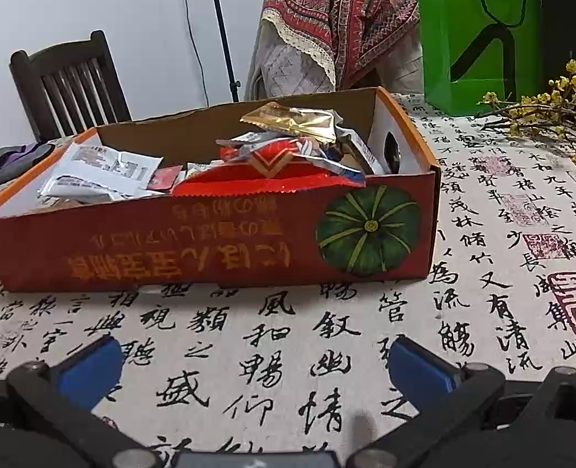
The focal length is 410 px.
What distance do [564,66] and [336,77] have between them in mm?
702

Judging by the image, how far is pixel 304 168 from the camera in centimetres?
21.4

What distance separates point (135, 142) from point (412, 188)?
0.346m

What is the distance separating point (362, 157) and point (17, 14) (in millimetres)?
1037

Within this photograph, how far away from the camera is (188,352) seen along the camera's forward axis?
21.4cm

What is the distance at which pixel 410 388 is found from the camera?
0.376ft

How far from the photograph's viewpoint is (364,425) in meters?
0.162

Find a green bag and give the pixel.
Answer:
[476,17]

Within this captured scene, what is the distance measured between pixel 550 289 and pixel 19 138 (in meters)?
1.070

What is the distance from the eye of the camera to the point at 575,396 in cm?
6.9

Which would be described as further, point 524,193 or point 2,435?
point 524,193

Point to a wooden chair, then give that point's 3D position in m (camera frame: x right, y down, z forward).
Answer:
[68, 83], at (-0.609, -0.429, 0.977)

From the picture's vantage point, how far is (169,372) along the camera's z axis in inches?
7.94

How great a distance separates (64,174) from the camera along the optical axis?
0.289 meters

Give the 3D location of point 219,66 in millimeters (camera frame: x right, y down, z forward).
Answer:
(-299, -766, 1741)

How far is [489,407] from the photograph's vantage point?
0.251 ft

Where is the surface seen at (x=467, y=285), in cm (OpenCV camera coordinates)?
(10.9, 3.0, 23.1)

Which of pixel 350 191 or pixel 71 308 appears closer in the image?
pixel 350 191

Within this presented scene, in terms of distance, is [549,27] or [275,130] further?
[549,27]

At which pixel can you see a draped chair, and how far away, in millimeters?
[333,33], 1048 millimeters

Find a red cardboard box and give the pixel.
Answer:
[200,248]
